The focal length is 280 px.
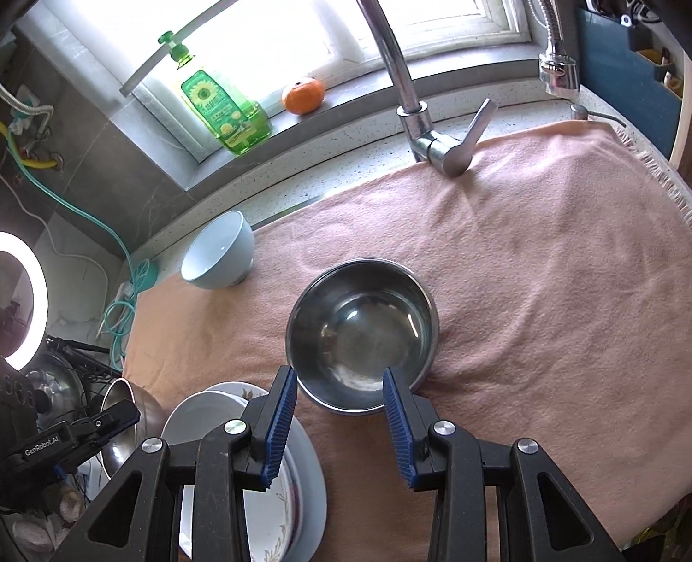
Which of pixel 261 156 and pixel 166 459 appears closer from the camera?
pixel 166 459

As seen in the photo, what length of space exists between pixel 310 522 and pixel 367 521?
0.147ft

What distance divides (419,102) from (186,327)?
0.417 meters

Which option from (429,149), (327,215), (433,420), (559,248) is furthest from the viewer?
(327,215)

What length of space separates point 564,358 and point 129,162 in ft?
2.319

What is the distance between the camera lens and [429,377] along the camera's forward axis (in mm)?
205

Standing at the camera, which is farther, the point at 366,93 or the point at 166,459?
the point at 366,93

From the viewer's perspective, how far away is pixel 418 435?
0.074m

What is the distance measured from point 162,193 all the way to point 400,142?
480mm

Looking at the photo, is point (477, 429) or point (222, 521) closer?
point (222, 521)

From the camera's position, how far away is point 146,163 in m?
0.424

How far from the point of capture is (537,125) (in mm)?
328

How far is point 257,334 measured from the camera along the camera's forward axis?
11.44 inches

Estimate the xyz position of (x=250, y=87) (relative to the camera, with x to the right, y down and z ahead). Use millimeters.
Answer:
(-191, -399, 461)

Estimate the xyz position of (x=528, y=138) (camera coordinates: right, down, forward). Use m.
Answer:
(0.227, -0.182, 0.269)

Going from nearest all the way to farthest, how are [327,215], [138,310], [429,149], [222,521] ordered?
1. [222,521]
2. [429,149]
3. [327,215]
4. [138,310]

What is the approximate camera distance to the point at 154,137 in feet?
1.422

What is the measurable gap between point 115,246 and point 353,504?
80.9cm

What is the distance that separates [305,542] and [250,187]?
546 millimetres

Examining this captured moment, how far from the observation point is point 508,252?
226 mm

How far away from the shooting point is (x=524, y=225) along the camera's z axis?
0.744 feet

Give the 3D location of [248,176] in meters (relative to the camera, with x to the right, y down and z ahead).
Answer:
(-0.180, -0.198, 0.487)

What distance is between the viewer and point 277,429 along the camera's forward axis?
80 millimetres
